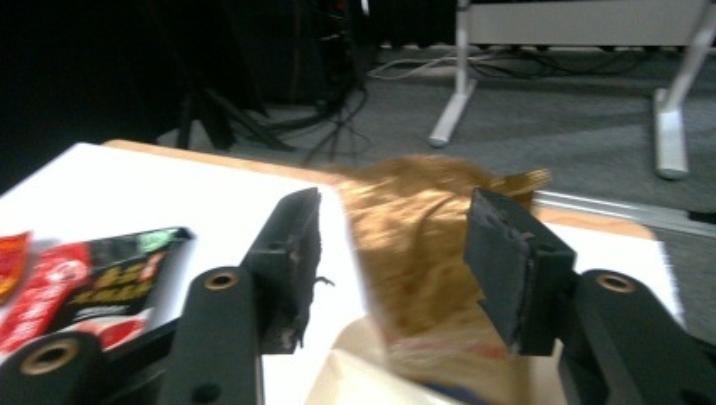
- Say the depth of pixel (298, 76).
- 1.6 m
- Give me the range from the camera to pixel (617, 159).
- 1.3 m
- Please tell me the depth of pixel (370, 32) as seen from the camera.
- 1.9 m
